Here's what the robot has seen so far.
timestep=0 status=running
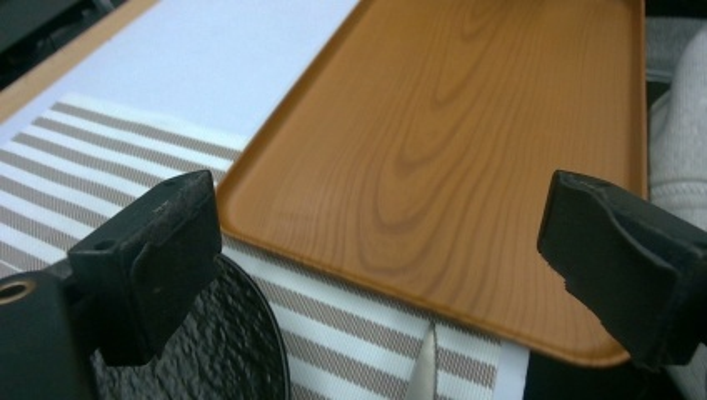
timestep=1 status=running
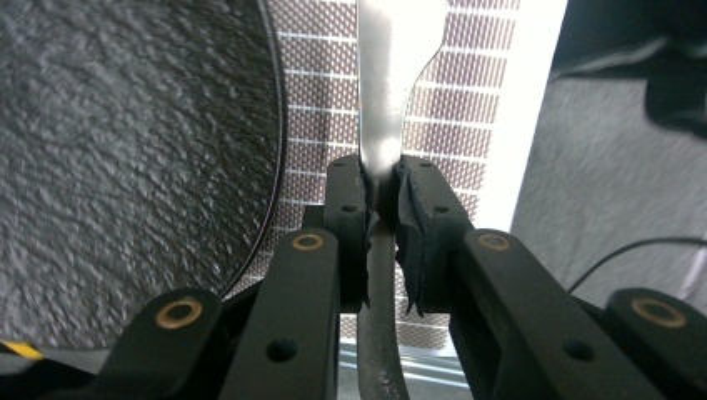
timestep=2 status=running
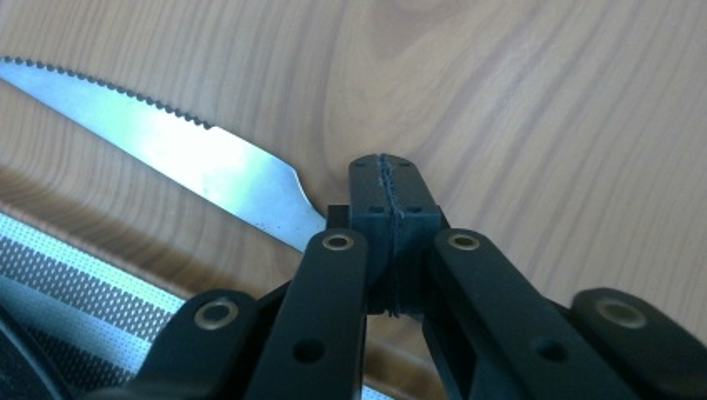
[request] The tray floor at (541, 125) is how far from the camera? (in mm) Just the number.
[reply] 110
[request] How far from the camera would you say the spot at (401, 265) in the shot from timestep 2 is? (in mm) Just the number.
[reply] 81
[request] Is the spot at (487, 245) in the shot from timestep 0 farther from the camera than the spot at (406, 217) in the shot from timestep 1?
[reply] yes
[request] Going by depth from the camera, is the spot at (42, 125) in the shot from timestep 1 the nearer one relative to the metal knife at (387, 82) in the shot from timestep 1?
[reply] no
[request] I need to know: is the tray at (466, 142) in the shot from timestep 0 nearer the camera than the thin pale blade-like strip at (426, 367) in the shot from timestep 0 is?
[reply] no
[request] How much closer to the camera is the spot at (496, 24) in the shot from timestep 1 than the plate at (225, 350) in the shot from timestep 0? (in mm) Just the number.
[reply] 67
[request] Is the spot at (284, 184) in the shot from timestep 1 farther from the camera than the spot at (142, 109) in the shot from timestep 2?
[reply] yes
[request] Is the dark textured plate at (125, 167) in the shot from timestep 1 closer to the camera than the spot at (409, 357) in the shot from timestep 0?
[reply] yes
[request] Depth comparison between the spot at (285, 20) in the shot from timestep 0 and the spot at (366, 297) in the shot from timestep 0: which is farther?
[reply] spot at (285, 20) in the shot from timestep 0
